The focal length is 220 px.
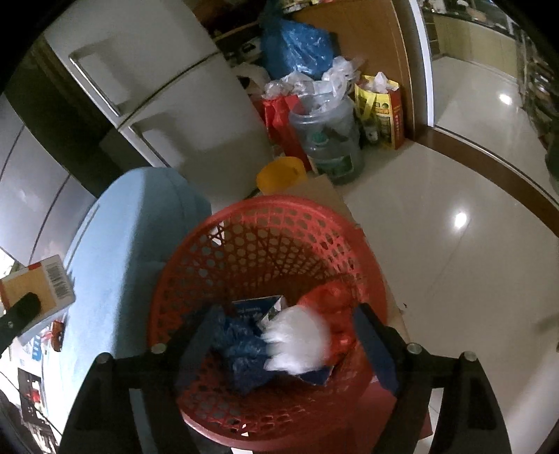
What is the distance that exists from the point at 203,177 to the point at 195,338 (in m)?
0.922

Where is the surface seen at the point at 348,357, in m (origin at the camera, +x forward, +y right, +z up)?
(0.161, 0.057, -0.097)

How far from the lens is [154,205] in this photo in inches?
10.30

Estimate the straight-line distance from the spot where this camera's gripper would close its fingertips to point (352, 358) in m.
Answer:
0.076

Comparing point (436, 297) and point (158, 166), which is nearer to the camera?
point (436, 297)

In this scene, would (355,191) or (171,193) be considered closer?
(171,193)

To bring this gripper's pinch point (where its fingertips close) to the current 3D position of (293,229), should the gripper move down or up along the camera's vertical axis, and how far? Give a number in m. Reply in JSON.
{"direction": "up", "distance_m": 0.053}

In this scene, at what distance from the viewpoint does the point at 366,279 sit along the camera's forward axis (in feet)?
0.478

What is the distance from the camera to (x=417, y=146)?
2.819 feet

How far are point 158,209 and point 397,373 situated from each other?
12.24 inches

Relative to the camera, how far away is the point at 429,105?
2.538ft

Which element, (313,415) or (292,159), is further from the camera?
(292,159)

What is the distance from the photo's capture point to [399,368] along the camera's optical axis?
0.062 metres

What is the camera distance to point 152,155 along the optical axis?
0.677 metres

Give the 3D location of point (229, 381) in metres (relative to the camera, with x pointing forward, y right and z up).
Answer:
(0.198, -0.059, -0.152)

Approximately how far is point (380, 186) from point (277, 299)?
2.536ft

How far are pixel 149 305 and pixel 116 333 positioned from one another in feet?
0.187

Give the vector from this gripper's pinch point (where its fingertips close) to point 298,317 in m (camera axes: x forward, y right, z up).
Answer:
(0.056, 0.013, -0.029)

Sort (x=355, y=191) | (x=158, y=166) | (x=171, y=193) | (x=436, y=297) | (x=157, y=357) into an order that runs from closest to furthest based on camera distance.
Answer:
1. (x=157, y=357)
2. (x=171, y=193)
3. (x=436, y=297)
4. (x=158, y=166)
5. (x=355, y=191)

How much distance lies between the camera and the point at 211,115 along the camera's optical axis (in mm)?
728

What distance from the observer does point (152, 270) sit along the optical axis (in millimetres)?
219

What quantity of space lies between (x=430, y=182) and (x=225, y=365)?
98.0 centimetres

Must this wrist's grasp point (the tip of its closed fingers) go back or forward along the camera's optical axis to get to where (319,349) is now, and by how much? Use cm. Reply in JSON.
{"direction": "forward", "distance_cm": 3.9}

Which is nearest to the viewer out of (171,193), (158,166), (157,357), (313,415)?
(157,357)

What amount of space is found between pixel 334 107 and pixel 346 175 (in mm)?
312

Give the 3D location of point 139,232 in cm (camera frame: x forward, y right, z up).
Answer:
(22.3, -17.7, 1.5)

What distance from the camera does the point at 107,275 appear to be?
208 mm
